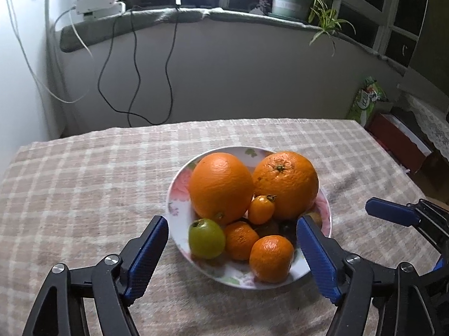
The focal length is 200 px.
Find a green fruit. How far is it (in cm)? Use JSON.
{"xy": [206, 234], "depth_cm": 15.3}
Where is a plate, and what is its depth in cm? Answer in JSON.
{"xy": [228, 271], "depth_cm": 15.8}
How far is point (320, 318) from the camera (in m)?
0.143
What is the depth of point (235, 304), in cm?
15.6
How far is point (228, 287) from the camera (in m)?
0.168
